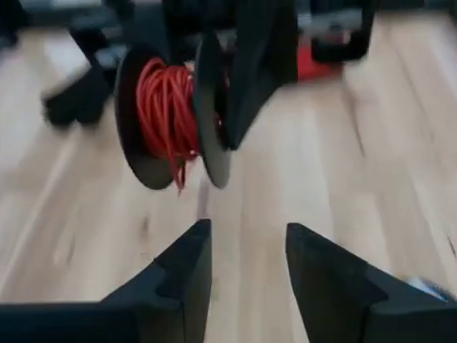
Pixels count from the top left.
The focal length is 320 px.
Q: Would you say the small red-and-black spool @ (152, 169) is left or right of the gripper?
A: Left.
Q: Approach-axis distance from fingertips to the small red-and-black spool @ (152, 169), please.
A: Approximately 39 millimeters.
